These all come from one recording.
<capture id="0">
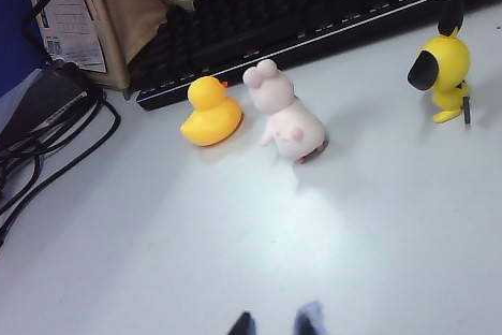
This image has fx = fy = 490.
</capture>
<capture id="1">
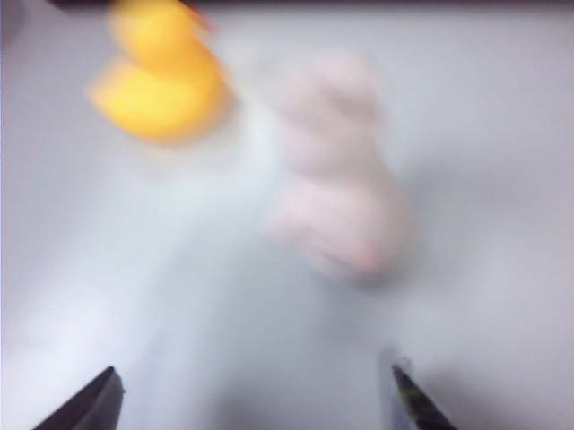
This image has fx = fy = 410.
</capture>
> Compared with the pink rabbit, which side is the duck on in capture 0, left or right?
Left
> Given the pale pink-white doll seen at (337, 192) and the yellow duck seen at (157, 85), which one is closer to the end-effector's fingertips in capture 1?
The pale pink-white doll
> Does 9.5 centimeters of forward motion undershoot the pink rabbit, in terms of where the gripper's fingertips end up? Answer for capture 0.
Yes
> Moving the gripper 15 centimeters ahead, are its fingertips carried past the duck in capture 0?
No
